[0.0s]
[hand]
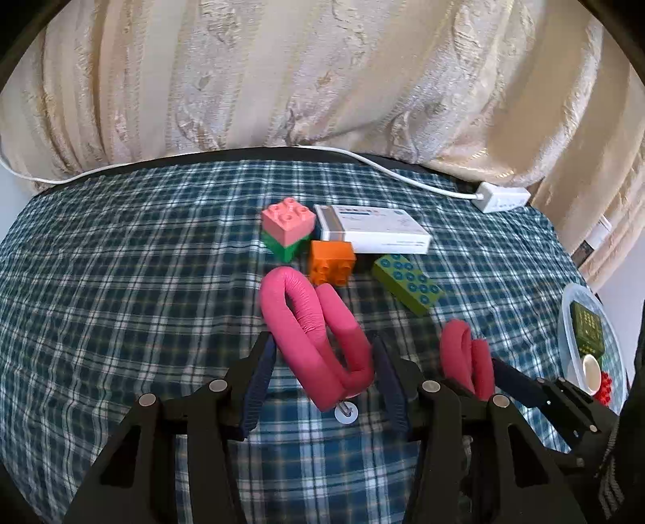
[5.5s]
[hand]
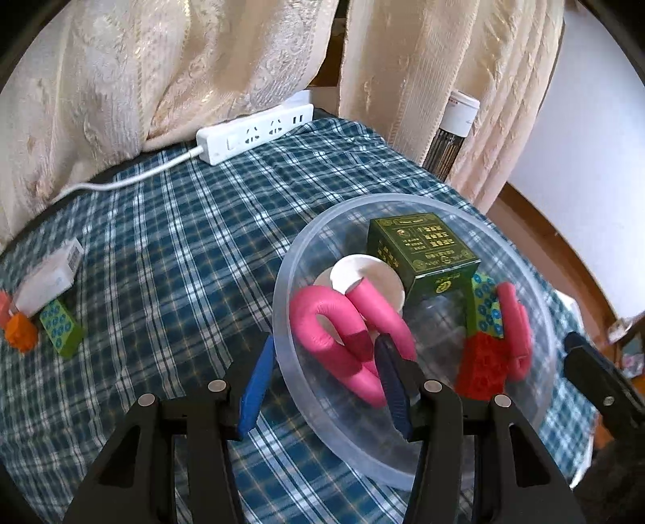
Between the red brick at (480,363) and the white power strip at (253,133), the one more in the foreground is the red brick.
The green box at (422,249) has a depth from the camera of 16 cm.
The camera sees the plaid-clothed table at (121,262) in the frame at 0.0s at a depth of 18 cm.
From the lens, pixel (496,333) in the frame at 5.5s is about 15 cm away.
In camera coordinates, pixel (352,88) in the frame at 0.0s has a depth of 27 cm.
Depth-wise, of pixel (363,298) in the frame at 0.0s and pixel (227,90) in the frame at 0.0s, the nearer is pixel (363,298) in the frame at 0.0s.
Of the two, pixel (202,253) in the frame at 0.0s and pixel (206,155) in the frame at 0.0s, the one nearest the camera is pixel (202,253) in the frame at 0.0s.
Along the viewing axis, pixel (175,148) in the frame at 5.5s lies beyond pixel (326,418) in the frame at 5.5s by 18 cm.
